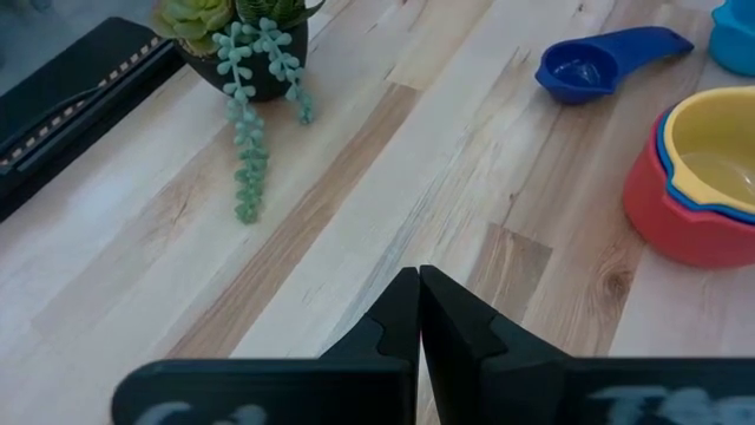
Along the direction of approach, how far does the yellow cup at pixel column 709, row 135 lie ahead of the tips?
About 11.9 cm

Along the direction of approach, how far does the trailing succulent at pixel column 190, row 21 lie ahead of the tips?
About 19.7 cm

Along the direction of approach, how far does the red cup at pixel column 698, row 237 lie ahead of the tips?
About 7.0 cm

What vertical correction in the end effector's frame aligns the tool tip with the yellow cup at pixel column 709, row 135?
2.6 cm up

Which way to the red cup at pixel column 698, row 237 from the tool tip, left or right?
Right

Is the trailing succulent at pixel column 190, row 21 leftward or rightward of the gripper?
Left

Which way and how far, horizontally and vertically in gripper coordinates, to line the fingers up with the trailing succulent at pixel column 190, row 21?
14.4 cm left / 9.3 cm up

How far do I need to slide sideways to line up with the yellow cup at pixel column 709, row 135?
17.3 cm right

